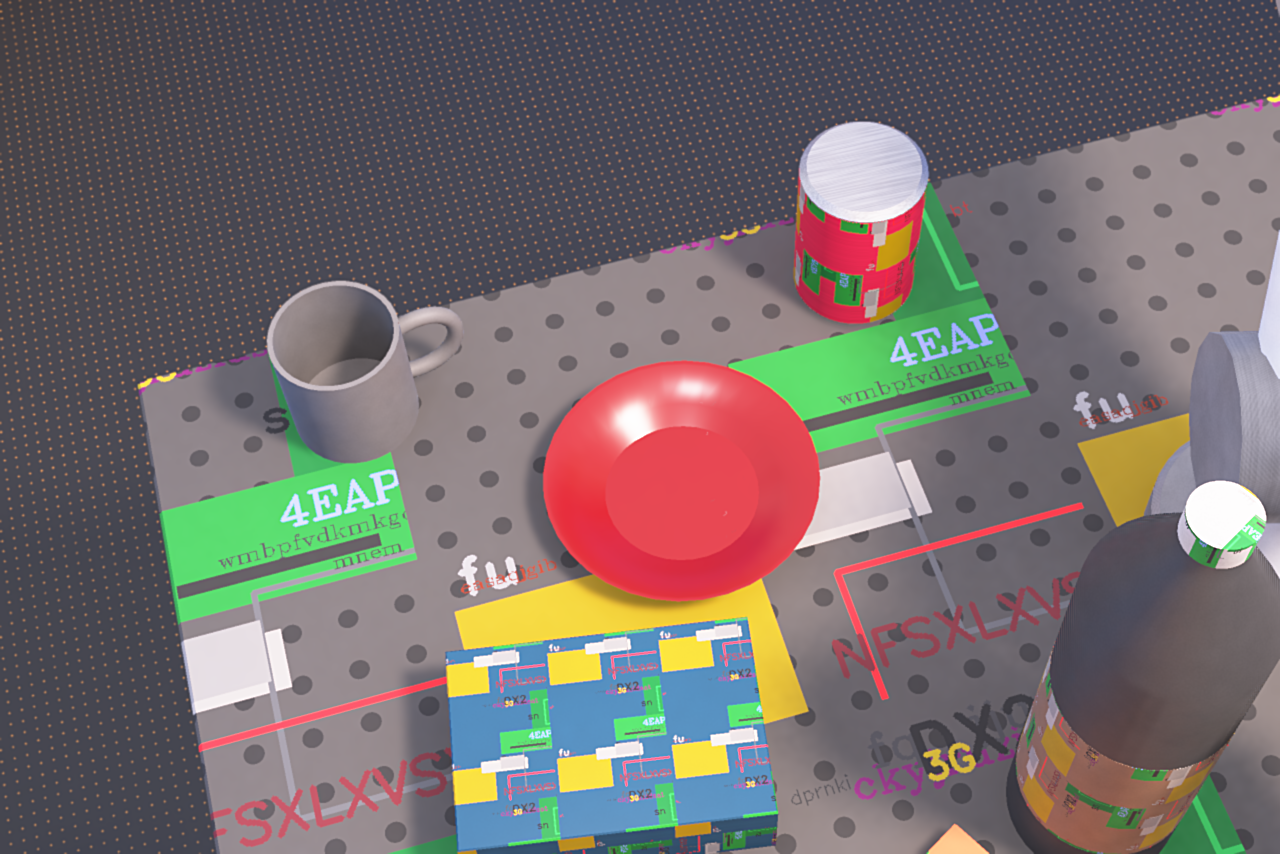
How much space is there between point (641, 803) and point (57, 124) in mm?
1500

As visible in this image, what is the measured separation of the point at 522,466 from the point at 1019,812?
1.142 feet

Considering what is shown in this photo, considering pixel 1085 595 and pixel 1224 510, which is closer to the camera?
pixel 1224 510

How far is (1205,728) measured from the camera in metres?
0.789

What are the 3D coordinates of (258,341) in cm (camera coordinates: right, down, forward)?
(-40.8, -9.1, 199.4)

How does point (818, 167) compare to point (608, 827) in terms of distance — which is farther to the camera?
point (818, 167)

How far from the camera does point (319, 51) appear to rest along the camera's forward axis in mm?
2208

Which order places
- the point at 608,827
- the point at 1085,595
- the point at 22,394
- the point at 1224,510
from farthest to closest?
1. the point at 22,394
2. the point at 608,827
3. the point at 1085,595
4. the point at 1224,510

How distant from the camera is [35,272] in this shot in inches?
80.83

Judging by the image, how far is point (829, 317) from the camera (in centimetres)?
114.2

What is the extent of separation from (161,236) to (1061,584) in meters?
1.315

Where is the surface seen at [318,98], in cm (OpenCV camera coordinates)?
(-37.4, -38.2, 217.0)

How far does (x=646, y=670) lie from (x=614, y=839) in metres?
0.090

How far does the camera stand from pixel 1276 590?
766mm

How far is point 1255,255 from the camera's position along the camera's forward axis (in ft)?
3.813

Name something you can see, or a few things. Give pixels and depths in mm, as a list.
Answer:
- bottle (1147,677): 763 mm
- plate (681,480): 1089 mm

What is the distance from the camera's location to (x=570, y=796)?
3.092 feet

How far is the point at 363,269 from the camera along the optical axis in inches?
80.25
